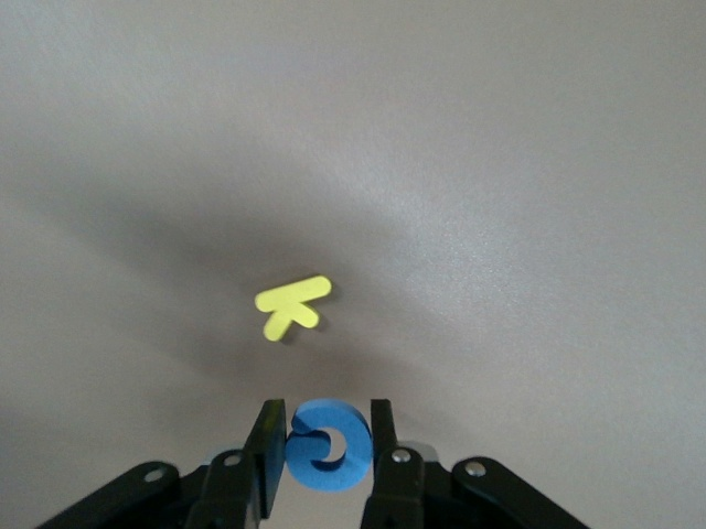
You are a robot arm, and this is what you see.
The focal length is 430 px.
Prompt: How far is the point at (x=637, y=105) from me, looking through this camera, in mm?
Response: Looks like 185 mm.

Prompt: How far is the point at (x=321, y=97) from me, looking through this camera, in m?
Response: 0.182 m.

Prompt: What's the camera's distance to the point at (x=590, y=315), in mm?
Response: Somewhere near 191 mm.

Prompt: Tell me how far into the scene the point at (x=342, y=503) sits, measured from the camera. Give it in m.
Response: About 0.195 m.

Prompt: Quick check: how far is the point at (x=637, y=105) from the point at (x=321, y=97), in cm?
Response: 13.8 cm or so.

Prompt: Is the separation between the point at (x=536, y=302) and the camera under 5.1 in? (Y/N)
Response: N

